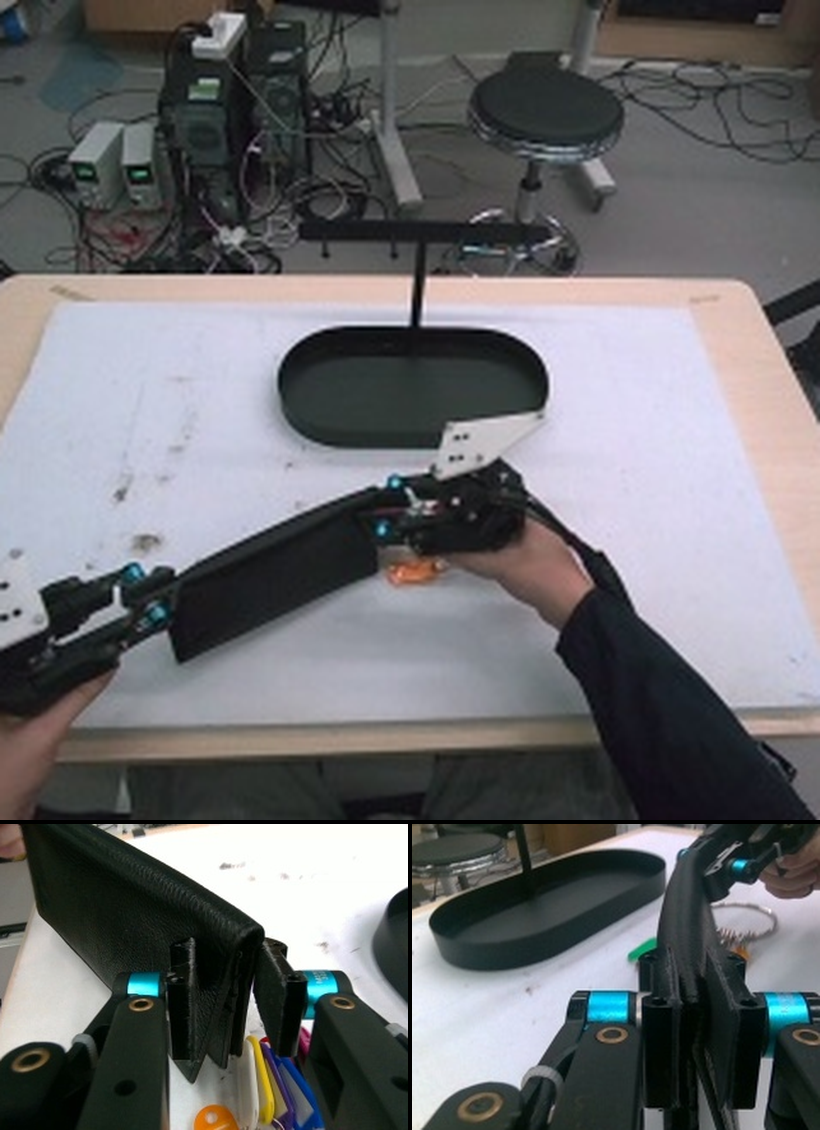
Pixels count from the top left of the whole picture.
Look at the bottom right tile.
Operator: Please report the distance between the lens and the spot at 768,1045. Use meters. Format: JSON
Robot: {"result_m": 0.081}
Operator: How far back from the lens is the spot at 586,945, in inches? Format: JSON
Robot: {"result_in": 14.6}
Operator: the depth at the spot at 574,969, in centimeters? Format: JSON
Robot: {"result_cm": 33.8}
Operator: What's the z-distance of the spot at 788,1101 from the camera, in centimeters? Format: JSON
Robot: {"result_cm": 7.3}
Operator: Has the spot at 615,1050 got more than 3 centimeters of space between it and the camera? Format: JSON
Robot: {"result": true}
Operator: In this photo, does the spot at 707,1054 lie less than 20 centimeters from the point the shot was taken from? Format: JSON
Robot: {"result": true}
